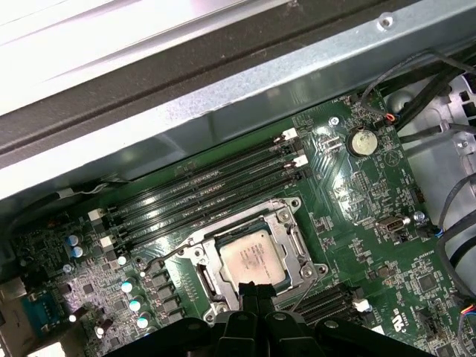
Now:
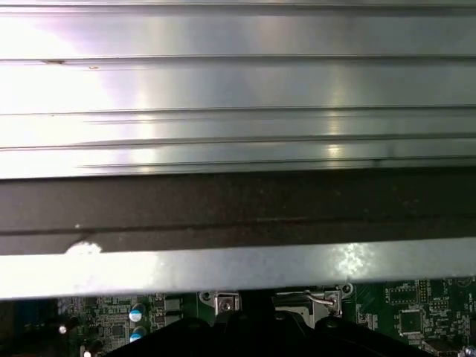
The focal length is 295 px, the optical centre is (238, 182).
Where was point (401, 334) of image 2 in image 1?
[355, 224]
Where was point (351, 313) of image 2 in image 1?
[306, 221]
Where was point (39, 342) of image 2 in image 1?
[56, 333]
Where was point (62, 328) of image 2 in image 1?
[71, 316]
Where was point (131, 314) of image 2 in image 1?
[123, 287]
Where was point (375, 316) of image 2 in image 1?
[328, 217]
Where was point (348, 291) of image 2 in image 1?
[297, 205]
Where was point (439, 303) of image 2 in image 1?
[379, 187]
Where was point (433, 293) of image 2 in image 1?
[371, 180]
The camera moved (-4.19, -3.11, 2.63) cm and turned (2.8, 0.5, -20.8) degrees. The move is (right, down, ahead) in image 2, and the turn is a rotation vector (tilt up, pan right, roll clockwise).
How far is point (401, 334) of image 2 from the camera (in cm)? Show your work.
Match in image 1: (355, 224)
Lens distortion: small
With the camera's turn undone = (355, 224) rotated by (-2.8, -0.5, 20.8) degrees = (328, 277)
Shift in x = 328 - 401 = -73 px
Pixels from centre = 328 - 238 = 90 px
Depth = (focal length * move right - pixels from centre * move ahead) / shift = (295 * (-4.19) - 90 * 2.63) / (-73) = (-1236.05 - 236.7) / (-73) = -1472.75 / (-73) = 20.2 cm
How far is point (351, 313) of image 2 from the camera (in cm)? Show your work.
Match in image 1: (306, 221)
Lens distortion: small
With the camera's turn undone = (306, 221) rotated by (-2.8, -0.5, 20.8) degrees = (283, 257)
Shift in x = 283 - 351 = -68 px
Pixels from centre = 283 - 238 = 45 px
Depth = (focal length * move right - pixels from centre * move ahead) / shift = (295 * (-4.19) - 45 * 2.63) / (-68) = (-1236.05 - 118.35) / (-68) = -1354.4 / (-68) = 19.9 cm
